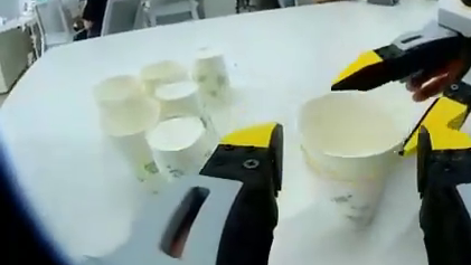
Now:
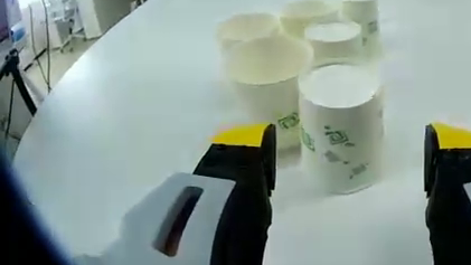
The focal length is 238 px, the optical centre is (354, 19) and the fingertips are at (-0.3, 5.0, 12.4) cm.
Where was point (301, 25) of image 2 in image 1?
[154, 85]
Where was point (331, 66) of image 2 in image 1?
[172, 120]
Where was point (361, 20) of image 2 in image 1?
[209, 75]
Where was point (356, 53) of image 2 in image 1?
[195, 106]
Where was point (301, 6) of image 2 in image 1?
[155, 67]
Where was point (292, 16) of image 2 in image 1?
[148, 77]
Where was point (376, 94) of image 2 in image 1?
[201, 139]
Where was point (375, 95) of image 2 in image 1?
[199, 140]
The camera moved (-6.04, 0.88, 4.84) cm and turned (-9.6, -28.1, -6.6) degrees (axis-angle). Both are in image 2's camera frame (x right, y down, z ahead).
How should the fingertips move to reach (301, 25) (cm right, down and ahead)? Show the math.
Match in image 1: (154, 85)
Lens distortion: too large to triangulate
Depth ≈ 23.8 cm
Right of the camera = (x − centre x) × depth ÷ focal length = (301 − 354) × 23.8 ÷ 238 = -5.3 cm
Down from the camera = (y − centre y) × depth ÷ focal length = (25 − 19) × 23.8 ÷ 238 = 0.6 cm
From the fingertips = (right, down, depth) − fingertips = (-5.3, 0.6, 23.8) − (-0.3, 5.0, 12.4) = (-5.0, -4.4, 11.4) cm
If I closed now, would that point be between the fingertips? no
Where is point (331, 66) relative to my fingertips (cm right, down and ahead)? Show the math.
Match in image 1: (172, 120)
Lens distortion: too large to triangulate
Depth ≈ 16.7 cm
Right of the camera = (x − centre x) × depth ÷ focal length = (331 − 354) × 16.7 ÷ 238 = -1.6 cm
Down from the camera = (y − centre y) × depth ÷ focal length = (66 − 19) × 16.7 ÷ 238 = 3.3 cm
From the fingertips = (right, down, depth) − fingertips = (-1.6, 3.3, 16.7) − (-0.3, 5.0, 12.4) = (-1.3, -1.7, 4.3) cm
If I closed now, would that point be between the fingertips? no
